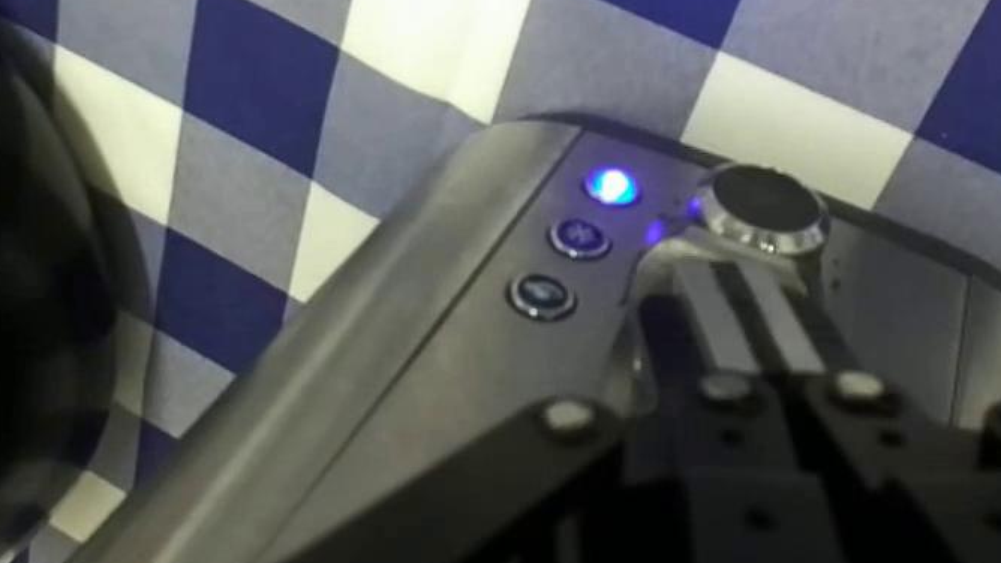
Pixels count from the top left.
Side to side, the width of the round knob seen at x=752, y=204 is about 2.3 cm.
